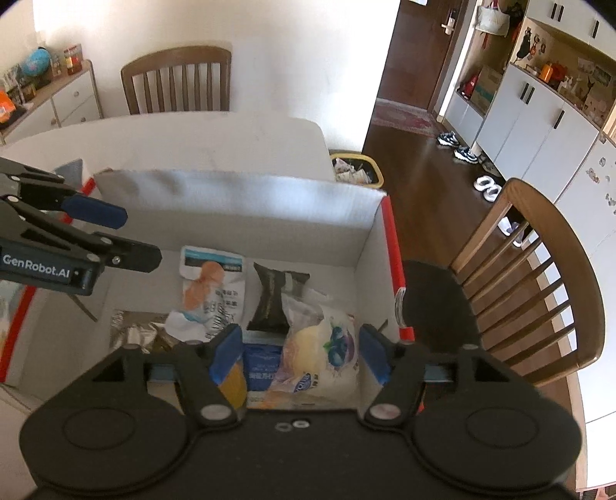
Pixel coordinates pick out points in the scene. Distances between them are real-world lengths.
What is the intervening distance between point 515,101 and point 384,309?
7.315 feet

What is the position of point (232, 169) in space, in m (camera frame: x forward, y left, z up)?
(0.401, 0.101, 0.138)

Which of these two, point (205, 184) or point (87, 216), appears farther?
point (205, 184)

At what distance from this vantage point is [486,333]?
1.998ft

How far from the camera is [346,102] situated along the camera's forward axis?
3.579 ft

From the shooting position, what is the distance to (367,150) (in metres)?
1.898

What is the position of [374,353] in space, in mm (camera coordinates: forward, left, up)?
(112, -30, -38)

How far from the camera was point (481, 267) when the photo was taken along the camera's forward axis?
2.116 feet

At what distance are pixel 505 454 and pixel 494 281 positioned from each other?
735mm

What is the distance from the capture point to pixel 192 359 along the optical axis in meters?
0.082

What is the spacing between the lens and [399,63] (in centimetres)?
215.4

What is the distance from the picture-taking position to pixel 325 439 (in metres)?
0.048

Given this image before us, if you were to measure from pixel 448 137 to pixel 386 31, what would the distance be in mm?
1636

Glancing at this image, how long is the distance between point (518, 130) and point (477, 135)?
52.8 centimetres

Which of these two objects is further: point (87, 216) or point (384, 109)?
point (384, 109)

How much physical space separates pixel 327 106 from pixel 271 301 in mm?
1128

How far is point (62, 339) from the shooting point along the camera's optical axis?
180 millimetres

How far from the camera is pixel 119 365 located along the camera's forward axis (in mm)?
74

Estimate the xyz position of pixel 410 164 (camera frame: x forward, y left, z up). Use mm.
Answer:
(1870, -785, 702)

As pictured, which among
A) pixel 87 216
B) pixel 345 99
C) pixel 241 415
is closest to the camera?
pixel 241 415

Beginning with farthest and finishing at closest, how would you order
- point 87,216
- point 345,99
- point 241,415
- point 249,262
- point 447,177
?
point 447,177, point 345,99, point 249,262, point 87,216, point 241,415

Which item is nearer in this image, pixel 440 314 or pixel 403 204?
pixel 440 314

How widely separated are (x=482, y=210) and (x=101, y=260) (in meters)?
2.097
